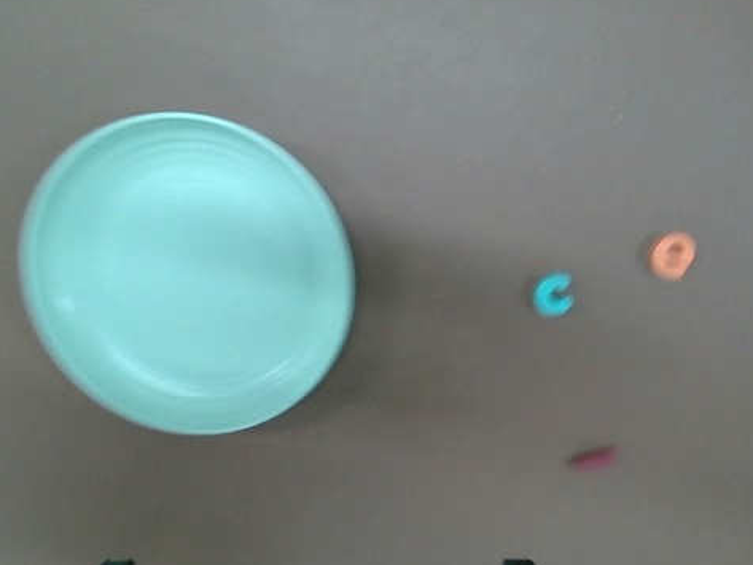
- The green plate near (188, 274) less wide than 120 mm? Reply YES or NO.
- NO.
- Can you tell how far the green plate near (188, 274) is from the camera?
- About 388 mm from the camera.
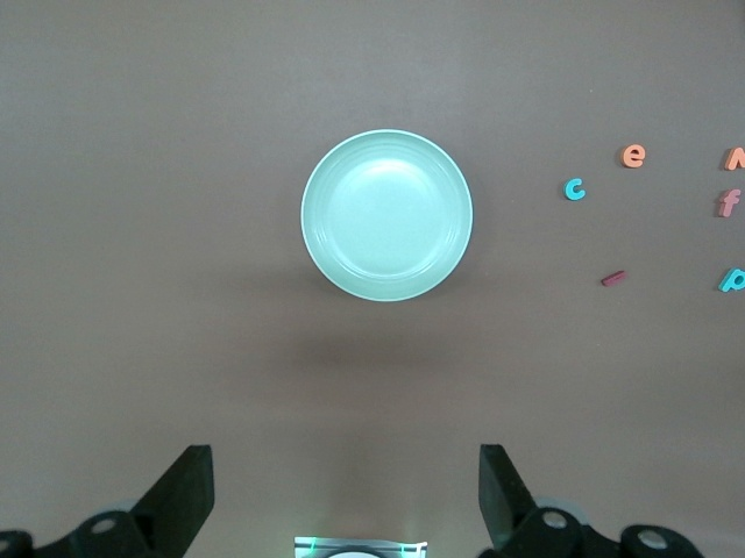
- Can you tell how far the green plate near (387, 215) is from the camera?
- About 538 mm from the camera.
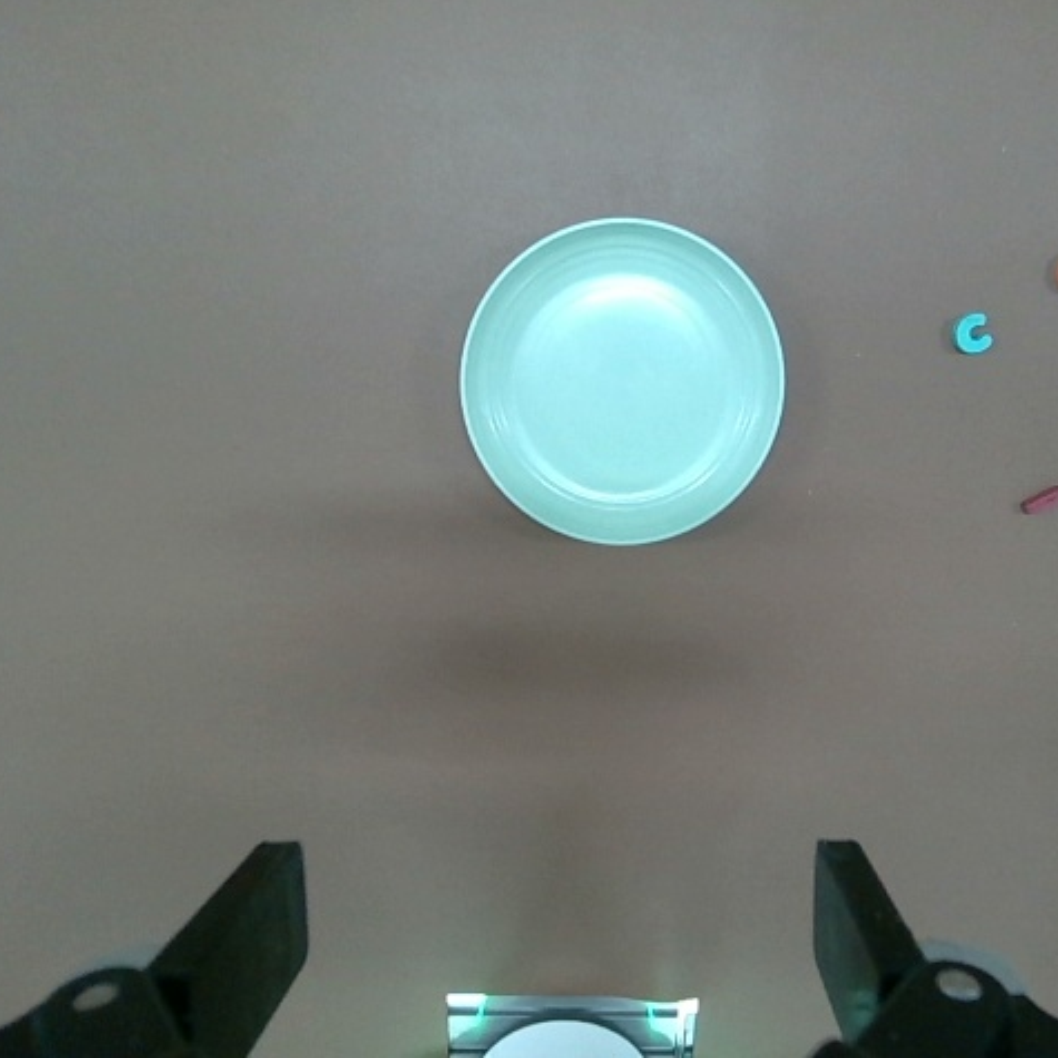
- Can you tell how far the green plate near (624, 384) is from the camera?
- About 544 mm from the camera.
